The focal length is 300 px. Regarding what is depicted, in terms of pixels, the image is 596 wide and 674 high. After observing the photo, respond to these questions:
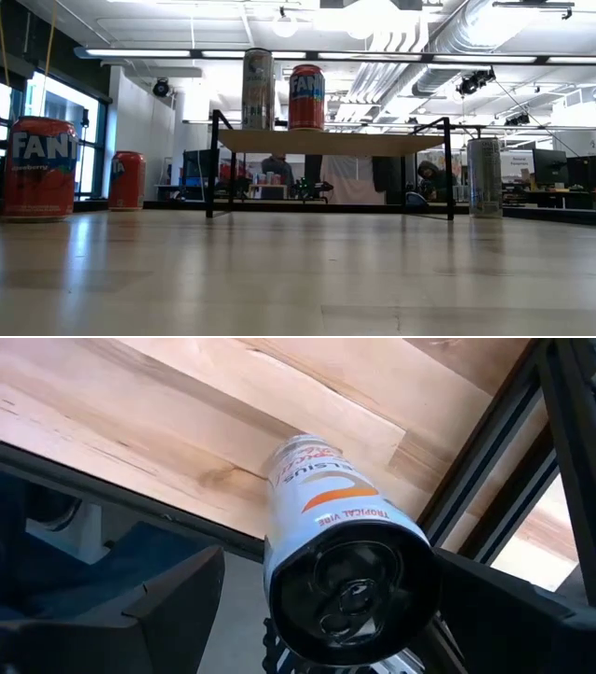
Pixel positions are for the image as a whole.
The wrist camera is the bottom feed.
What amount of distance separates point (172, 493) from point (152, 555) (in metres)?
0.542

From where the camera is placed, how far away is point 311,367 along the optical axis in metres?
0.213

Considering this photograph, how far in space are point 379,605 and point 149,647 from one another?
0.072 metres

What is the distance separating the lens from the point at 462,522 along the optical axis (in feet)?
0.882

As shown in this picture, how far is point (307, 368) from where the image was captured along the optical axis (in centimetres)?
21.4

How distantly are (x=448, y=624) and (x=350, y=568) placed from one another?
34 millimetres

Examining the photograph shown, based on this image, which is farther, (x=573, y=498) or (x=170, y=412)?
(x=170, y=412)

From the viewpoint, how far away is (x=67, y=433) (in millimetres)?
211

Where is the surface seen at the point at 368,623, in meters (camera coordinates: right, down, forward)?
(0.023, 0.041, 0.106)

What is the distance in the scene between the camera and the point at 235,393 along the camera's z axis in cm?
21.4

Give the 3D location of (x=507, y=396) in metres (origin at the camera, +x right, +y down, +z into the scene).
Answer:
(0.154, -0.083, 0.226)

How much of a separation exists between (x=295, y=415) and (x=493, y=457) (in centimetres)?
15.6

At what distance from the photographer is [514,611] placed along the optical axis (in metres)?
0.068

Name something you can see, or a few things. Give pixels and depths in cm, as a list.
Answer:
- white canned beverage (340, 562): 9.7 cm

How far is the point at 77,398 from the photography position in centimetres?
20.4

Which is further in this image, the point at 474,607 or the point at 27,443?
the point at 27,443

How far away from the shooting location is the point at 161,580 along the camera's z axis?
76 mm
